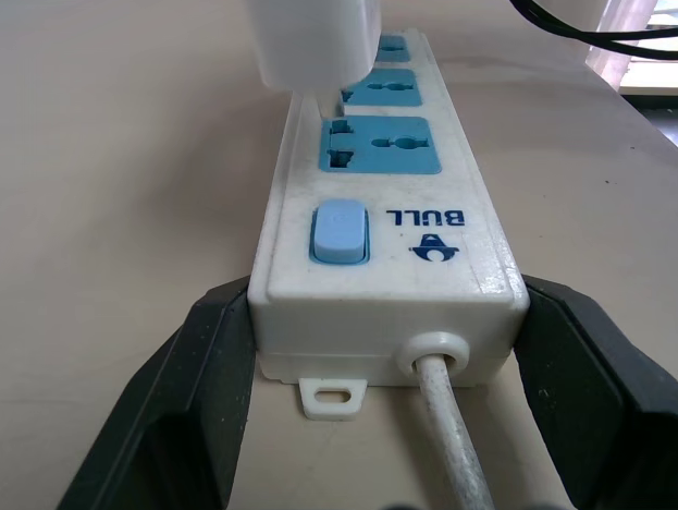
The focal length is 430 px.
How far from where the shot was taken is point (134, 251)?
0.442 feet

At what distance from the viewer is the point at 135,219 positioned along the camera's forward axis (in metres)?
0.145

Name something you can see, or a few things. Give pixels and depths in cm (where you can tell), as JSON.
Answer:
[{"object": "thin white cord", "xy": [454, 447]}, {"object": "blue socket", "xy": [380, 144], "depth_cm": 12.8}, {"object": "power strip", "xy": [398, 175], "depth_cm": 11.3}]

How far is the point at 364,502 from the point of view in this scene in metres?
0.087

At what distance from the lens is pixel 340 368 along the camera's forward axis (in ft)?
0.323

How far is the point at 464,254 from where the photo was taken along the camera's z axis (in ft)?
0.304

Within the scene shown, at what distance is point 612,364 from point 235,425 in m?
0.064

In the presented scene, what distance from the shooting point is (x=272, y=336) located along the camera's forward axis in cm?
9.2

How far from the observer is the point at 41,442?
92mm

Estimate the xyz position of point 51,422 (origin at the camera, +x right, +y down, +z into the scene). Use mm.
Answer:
(-65, 38, 96)

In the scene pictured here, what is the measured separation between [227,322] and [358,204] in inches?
1.58

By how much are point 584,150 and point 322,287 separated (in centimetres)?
15.8

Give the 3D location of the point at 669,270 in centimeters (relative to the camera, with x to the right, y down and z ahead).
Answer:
(10.5, 0.5, 13.4)

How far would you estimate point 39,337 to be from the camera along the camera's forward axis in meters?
0.111

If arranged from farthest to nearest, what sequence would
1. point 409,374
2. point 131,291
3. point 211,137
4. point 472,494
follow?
point 211,137
point 131,291
point 409,374
point 472,494

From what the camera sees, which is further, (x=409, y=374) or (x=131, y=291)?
(x=131, y=291)

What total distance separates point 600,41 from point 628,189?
0.129m

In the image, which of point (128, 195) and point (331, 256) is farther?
point (128, 195)
